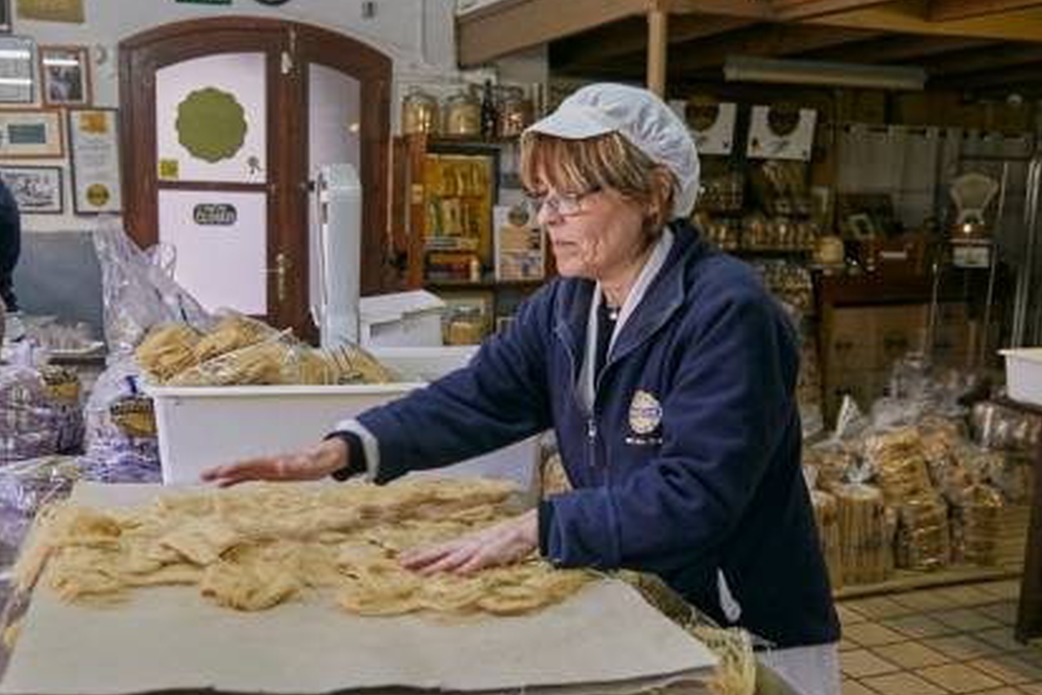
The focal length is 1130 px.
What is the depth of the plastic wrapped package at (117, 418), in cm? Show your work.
Edge pixels: (121, 355), (121, 482)
Actual size ≈ 25.2 cm
Size in pixels = 482 - 355 = 127 px
Distance from the camera = focal length * actual size / size in pixels = 1130 * 25.2 / 127 = 224.2 cm
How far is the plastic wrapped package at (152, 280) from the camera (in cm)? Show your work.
Edge pixels: (105, 218), (151, 331)
Actual size ≈ 30.8 cm
Size in pixels = sqrt((151 - 105)^2 + (331 - 218)^2) = 122 px
Distance from the camera = focal length * actual size / size in pixels = 1130 * 30.8 / 122 = 285.3 cm
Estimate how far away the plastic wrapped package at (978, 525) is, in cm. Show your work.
Edge pixels: (979, 484), (979, 566)
Actual size ≈ 36.3 cm
Size in pixels = 566 - 484 = 82 px
Distance from the camera = focal length * actual size / size in pixels = 1130 * 36.3 / 82 = 500.2 cm
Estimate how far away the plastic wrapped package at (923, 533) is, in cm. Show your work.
Edge pixels: (923, 496), (923, 571)
Actual size ≈ 32.7 cm
Size in pixels = 571 - 496 = 75 px
Distance from the camera = focal length * actual size / size in pixels = 1130 * 32.7 / 75 = 492.7 cm
